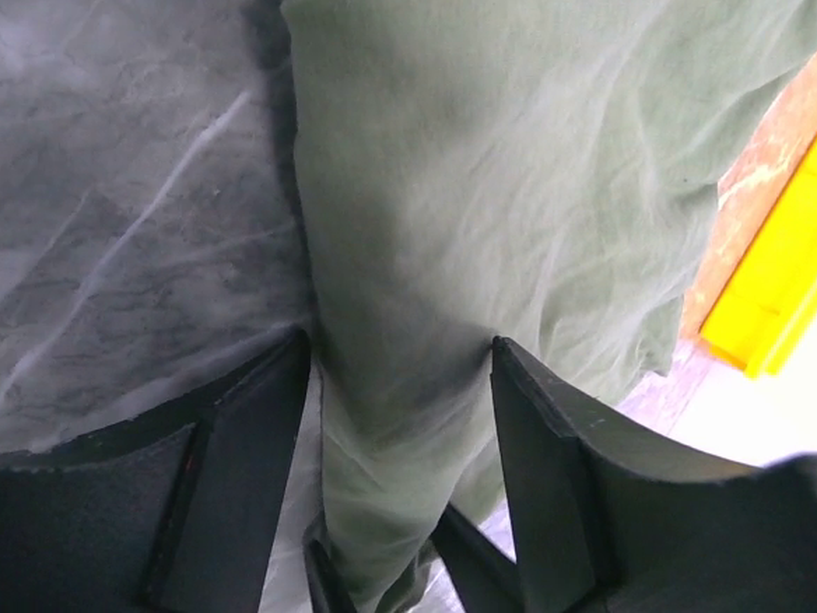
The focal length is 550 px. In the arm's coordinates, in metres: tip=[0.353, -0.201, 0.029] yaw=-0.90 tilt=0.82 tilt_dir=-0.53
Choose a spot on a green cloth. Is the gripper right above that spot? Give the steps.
Green cloth: at (525, 112)
Spot straight below the gripper: (394, 345)
Gap right in the image ≈ 0.040 m
Gap up in the image ≈ 0.057 m
Image right, in the arm's axes = (cos(yaw), sin(yaw)) = (cos(-0.90), sin(-0.90)) = (0.622, -0.783)
Image up, in the arm's axes = (-sin(yaw), cos(yaw)) = (0.783, 0.622)
Move = gap right × image right + gap up × image up = 0.040 × (0.622, -0.783) + 0.057 × (0.783, 0.622) = (0.070, 0.004) m
Goal = tip + move = (0.353, -0.201) + (0.070, 0.004) = (0.423, -0.197) m
Length of the move = √(0.070² + 0.004²) = 0.070 m
Lined up (within 0.02 m)? 0.070 ≥ 0.02, so no
